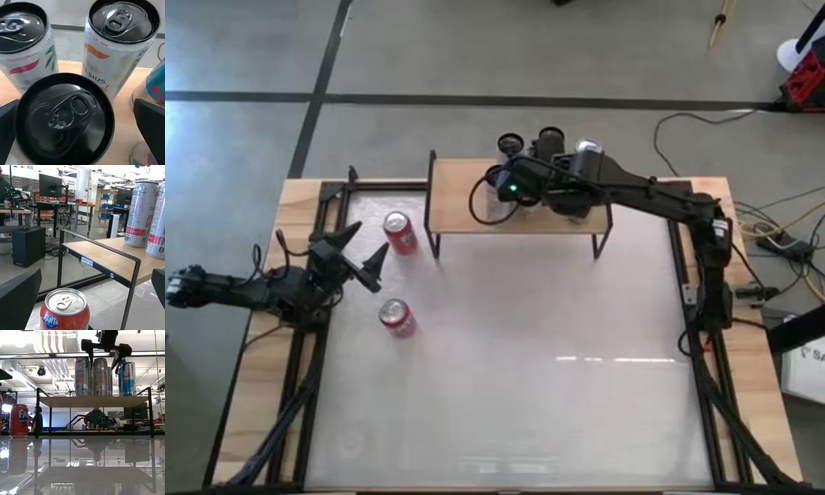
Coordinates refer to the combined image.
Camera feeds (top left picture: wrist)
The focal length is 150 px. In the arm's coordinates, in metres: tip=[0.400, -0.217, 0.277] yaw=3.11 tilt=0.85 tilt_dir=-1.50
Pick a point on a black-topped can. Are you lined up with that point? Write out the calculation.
Black-topped can: at (65, 116)
Spot straight below the gripper: (80, 107)
Error right in the image ≈ -0.009 m
Error up in the image ≈ -0.011 m
Image right, in the arm's axes = (cos(yaw), sin(yaw)) = (cos(3.11), sin(3.11)) = (-1.000, 0.032)
Image up, in the arm's axes = (-sin(yaw), cos(yaw)) = (-0.032, -1.000)
Move = error right × image right + error up × image up = -0.009 × (-1.000, 0.032) + (-0.011) × (-0.032, -1.000) = (0.009, 0.011) m
Target = tip + move = (0.400, -0.217) + (0.009, 0.011) = (0.409, -0.206) m
Distance to move = √(0.009² + 0.011²) = 0.014 m
Lined up (within 0.02 m)? 0.014 < 0.02, so yes
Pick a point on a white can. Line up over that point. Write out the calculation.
White can: at (14, 41)
Spot straight below the gripper: (80, 107)
Error right in the image ≈ -0.045 m
Error up in the image ≈ 0.042 m
Image right, in the arm's axes = (cos(yaw), sin(yaw)) = (cos(3.11), sin(3.11)) = (-1.000, 0.032)
Image up, in the arm's axes = (-sin(yaw), cos(yaw)) = (-0.032, -1.000)
Move = error right × image right + error up × image up = -0.045 × (-1.000, 0.032) + 0.042 × (-0.032, -1.000) = (0.044, -0.043) m
Target = tip + move = (0.400, -0.217) + (0.044, -0.043) = (0.444, -0.260) m
Distance to move = √(0.044² + (-0.043)²) = 0.062 m
Lined up to begin with (within 0.02 m)? 0.062 ≥ 0.02, so no
